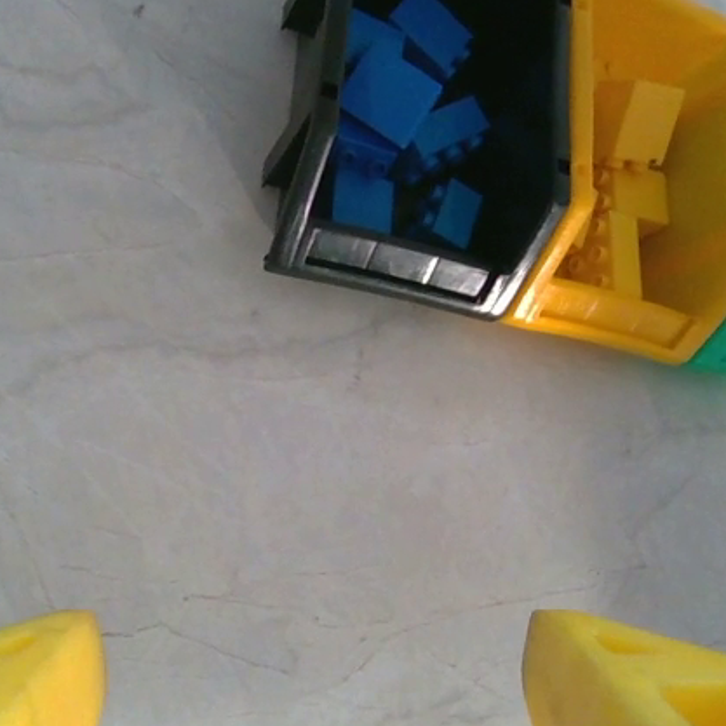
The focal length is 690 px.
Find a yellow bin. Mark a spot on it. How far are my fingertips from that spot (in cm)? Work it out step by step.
Where the fingertips would meet: pixel (314, 647), depth ~ 9.3 cm
Yellow bin: pixel (645, 37), depth ~ 36.7 cm
Forward = object depth - fingertip depth = 36.7 - 9.3 = 27.4 cm
Right of the fingertips ~ 18.2 cm
Down from the fingertips ~ -22.6 cm
Distance = sqrt(forward**2 + right**2 + down**2) = sqrt(27.4**2 + 18.2**2 + (-22.6)**2) = 39.9 cm
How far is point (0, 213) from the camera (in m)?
0.29
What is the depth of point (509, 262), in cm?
31.7
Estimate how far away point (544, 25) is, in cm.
32.1
